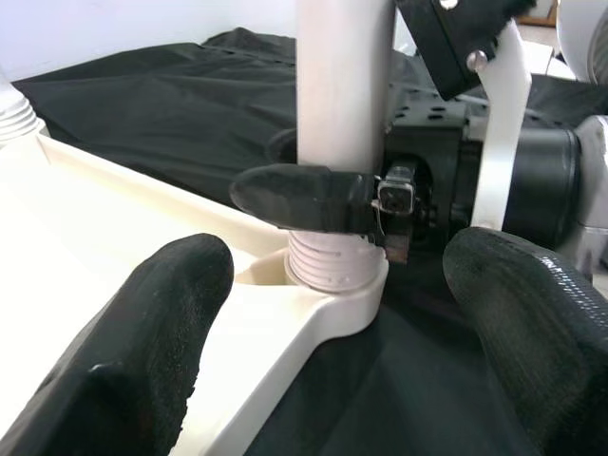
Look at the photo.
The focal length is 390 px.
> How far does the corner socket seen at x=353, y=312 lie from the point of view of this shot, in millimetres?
189 millimetres
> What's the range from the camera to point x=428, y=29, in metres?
0.116 metres
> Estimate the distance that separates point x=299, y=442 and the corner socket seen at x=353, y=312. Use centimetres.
6.2 centimetres
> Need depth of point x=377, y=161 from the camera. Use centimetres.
15.8 centimetres
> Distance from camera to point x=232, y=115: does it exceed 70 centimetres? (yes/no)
no
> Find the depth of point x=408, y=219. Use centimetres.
13.6 centimetres
